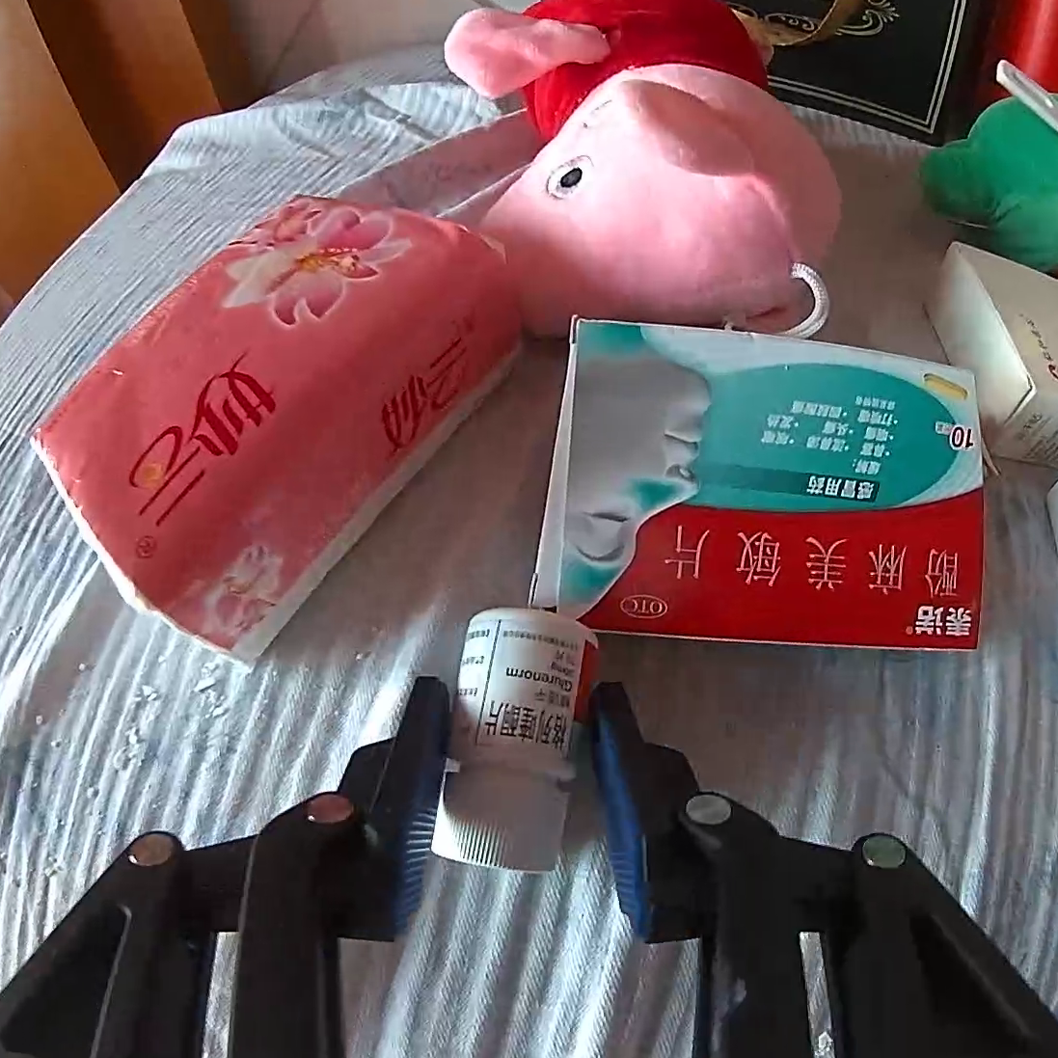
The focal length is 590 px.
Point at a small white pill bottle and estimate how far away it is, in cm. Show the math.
Location: (514, 744)
Opposite edges: (453, 728), (571, 749)
Size in pixels = sqrt((571 - 453)**2 + (749 - 728)**2) = 120 px
Real size ~ 2.3 cm
Distance from the camera = focal length * real size / size in pixels = 590 * 2.3 / 120 = 11.3 cm
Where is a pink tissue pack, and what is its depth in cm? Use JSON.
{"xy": [284, 415], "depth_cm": 11.4}
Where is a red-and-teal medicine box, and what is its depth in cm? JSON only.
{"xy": [774, 482], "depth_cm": 11.8}
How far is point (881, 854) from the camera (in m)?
0.06
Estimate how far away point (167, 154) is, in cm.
30.7
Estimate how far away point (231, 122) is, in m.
0.29
